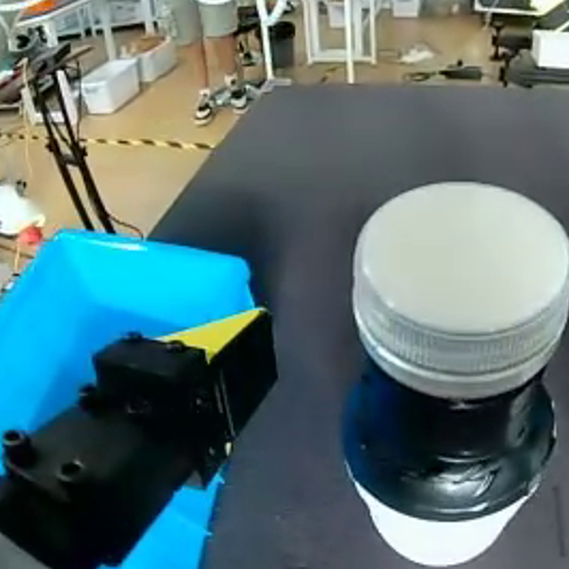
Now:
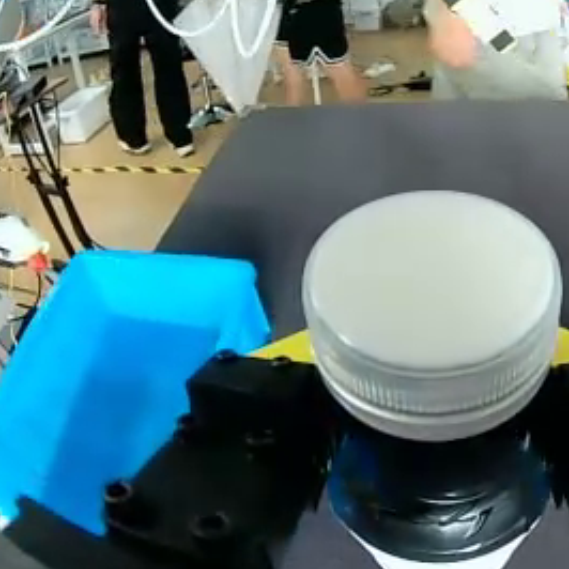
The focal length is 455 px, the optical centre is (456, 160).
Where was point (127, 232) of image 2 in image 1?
[145, 206]
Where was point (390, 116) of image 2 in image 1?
[421, 99]
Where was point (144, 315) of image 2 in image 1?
[126, 305]
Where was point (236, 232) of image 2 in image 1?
[238, 215]
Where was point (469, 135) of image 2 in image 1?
[509, 125]
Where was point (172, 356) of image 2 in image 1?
hidden
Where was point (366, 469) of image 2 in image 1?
on the gripper
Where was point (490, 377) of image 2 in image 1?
on the gripper
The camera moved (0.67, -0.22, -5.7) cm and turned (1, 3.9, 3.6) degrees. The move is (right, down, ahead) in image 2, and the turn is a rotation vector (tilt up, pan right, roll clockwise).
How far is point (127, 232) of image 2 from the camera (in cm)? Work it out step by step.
Match in image 1: (145, 206)
Lens distortion: too large to triangulate
Depth by eye ≈ 144.6 cm
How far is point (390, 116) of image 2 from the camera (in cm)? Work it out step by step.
Match in image 1: (421, 99)
Lens distortion: small
Without the rotation = (421, 99) rotated by (-1, -3.9, -3.6) degrees = (386, 110)
Disparity in y = 110 - 116 = -6 px, too small to triangulate
Depth by eye ≈ 64.9 cm
